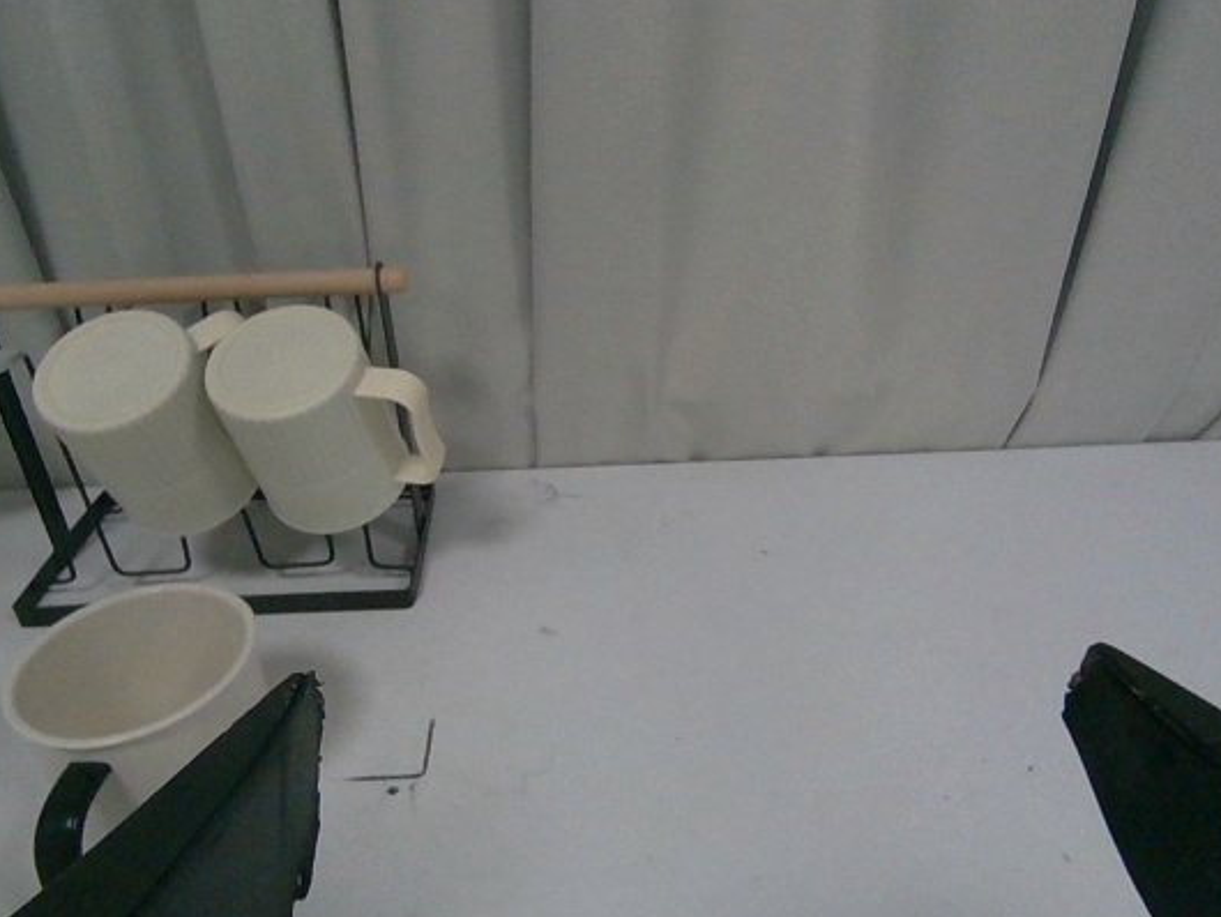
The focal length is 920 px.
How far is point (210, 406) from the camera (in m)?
0.448
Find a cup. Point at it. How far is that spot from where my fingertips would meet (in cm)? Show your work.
Where the fingertips would meet: pixel (655, 678), depth ≈ 10.0 cm
Cup: pixel (302, 404), depth ≈ 42.1 cm
Forward = object depth - fingertip depth = 42.1 - 10.0 = 32.1 cm
Right of the fingertips ≈ -13.7 cm
Down from the fingertips ≈ -5.4 cm
Distance = √(forward² + right² + down²) = √(32.1² + (-13.7)² + (-5.4)²) = 35.3 cm
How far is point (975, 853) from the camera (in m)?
0.380
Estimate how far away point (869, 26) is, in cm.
48.2
